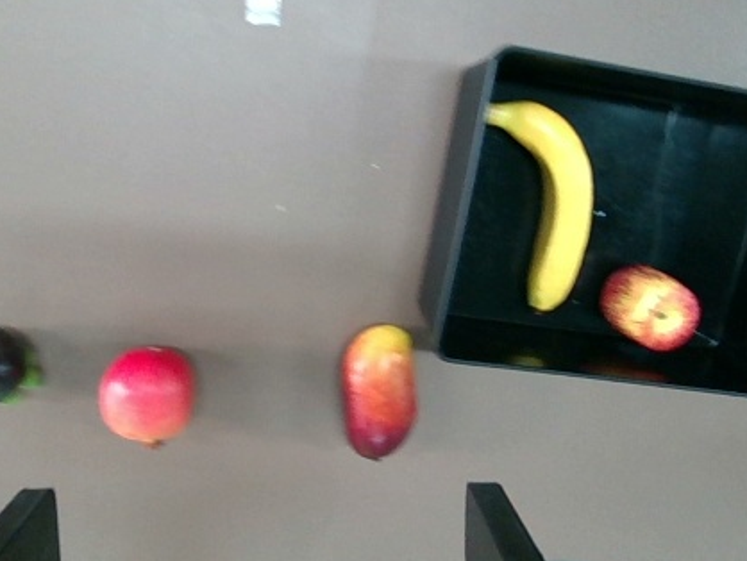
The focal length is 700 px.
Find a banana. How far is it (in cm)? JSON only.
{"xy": [531, 124], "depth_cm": 56.5}
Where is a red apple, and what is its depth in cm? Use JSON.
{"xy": [647, 302], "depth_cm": 58.0}
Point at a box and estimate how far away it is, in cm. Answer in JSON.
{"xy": [726, 188], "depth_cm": 63.1}
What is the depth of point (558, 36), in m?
0.59
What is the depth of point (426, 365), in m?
0.64
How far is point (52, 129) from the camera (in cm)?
56.7
